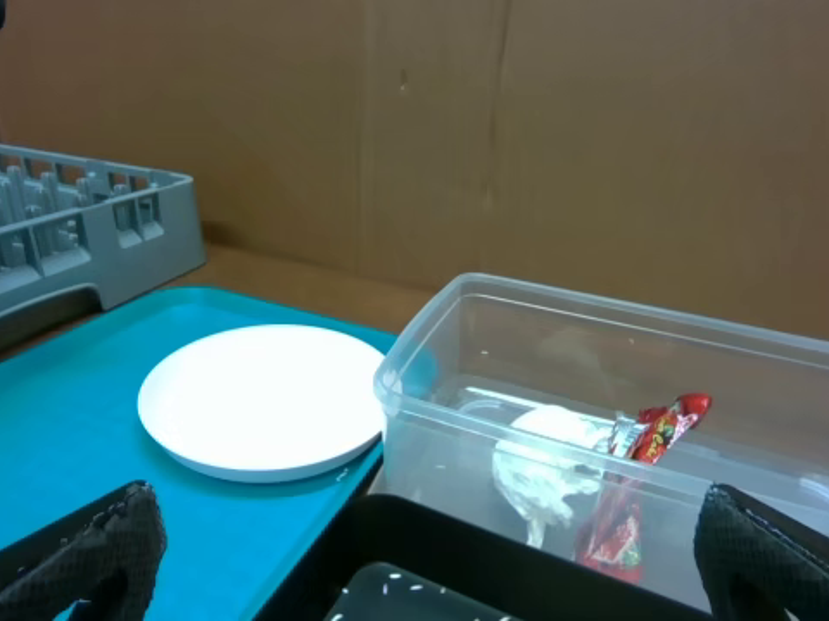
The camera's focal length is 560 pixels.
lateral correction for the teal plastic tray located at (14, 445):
left
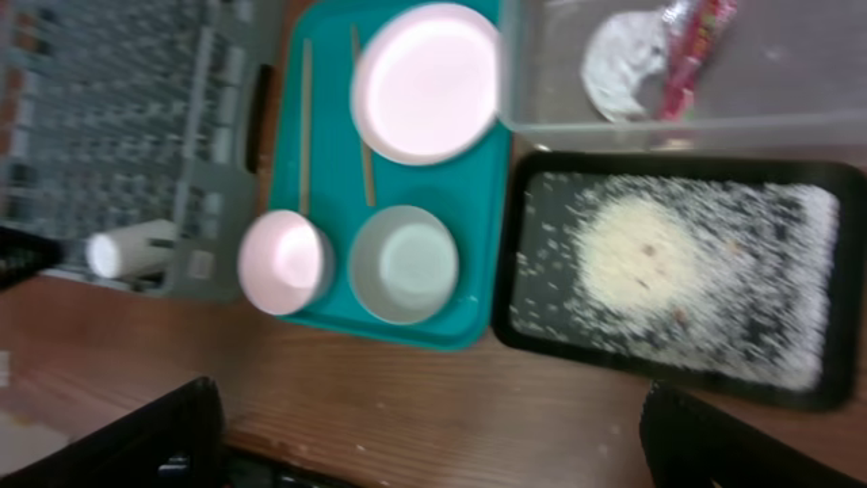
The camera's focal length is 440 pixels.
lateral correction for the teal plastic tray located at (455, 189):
right
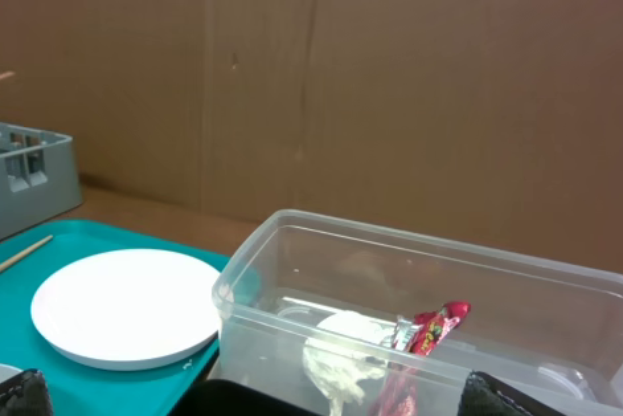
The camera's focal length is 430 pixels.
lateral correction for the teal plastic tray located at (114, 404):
left
